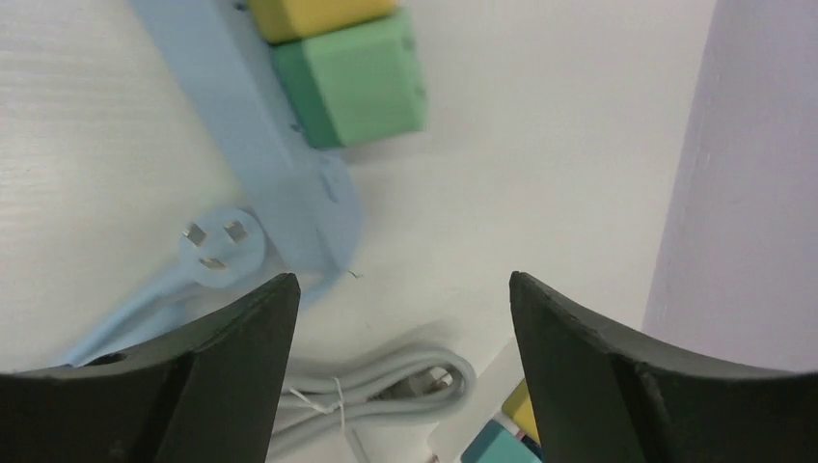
A gripper closing on the green plug at (350, 77) needs an opening of about 48 mm.
